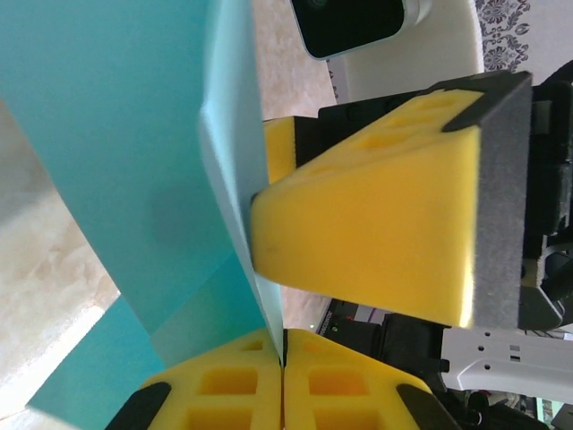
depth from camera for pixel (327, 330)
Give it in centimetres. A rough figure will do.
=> 46 centimetres
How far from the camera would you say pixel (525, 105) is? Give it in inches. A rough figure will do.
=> 3 inches
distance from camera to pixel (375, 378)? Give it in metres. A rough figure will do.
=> 0.07 metres
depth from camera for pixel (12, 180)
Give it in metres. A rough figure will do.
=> 0.17 metres
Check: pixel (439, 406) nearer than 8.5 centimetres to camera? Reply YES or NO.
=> YES
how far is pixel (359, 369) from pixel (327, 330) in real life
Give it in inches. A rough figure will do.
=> 16 inches
